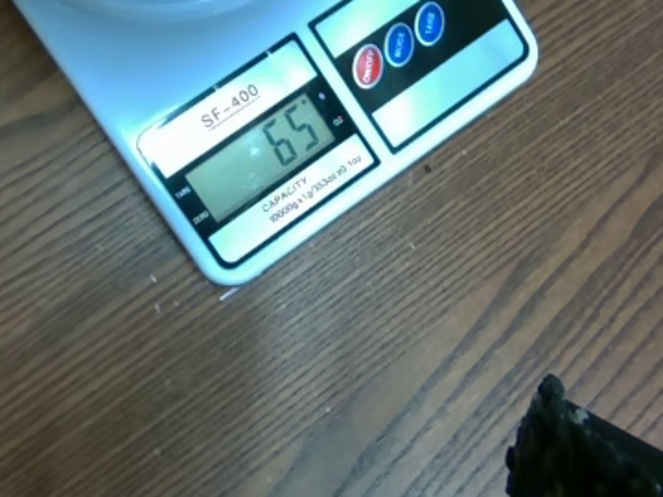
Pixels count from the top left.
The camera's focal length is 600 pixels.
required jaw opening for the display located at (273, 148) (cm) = 2
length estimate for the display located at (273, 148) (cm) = 5
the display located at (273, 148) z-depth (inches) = 8
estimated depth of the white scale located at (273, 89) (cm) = 21
